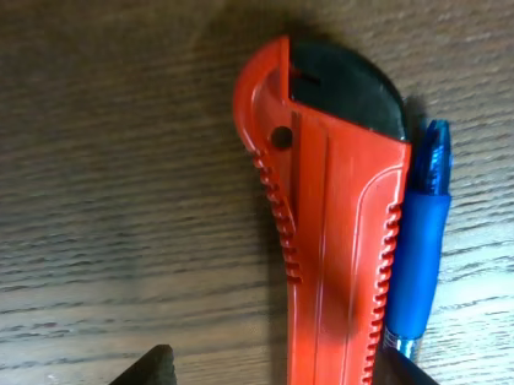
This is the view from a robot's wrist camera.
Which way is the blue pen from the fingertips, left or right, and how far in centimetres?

3.6 centimetres right

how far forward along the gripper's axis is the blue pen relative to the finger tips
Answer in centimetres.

approximately 1.6 centimetres

